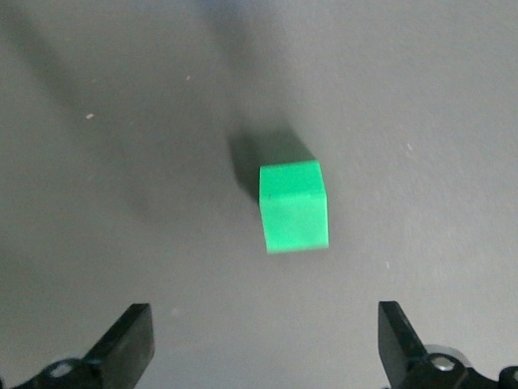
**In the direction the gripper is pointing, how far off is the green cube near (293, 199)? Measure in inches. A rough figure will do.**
2 inches.

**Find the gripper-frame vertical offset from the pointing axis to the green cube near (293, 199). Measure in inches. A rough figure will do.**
It's 2 inches up.

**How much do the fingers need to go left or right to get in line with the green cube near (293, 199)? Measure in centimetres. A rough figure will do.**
Right 1 centimetre.

